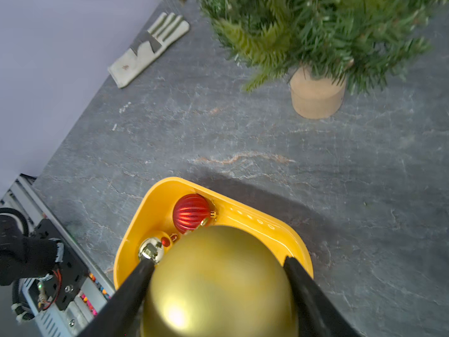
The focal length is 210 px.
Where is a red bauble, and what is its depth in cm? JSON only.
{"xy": [192, 208], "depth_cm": 30.1}
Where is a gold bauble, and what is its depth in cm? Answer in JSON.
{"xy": [219, 299], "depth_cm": 6.6}
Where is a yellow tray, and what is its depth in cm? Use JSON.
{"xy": [152, 221], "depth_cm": 33.8}
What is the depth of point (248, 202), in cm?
33.0
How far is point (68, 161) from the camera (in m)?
0.54
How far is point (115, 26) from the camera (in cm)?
66.6
